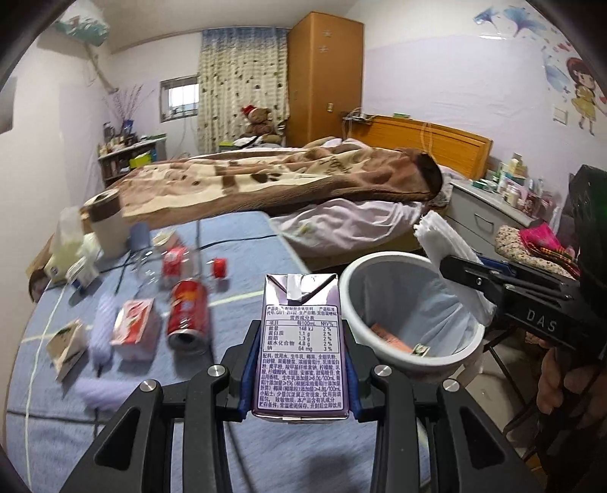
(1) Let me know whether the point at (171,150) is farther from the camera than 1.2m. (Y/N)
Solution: Y
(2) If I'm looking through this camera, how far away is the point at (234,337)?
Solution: 25.7cm
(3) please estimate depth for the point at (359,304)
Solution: 41.9cm
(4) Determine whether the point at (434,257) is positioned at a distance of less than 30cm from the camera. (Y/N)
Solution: Y
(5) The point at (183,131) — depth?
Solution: 208.5cm
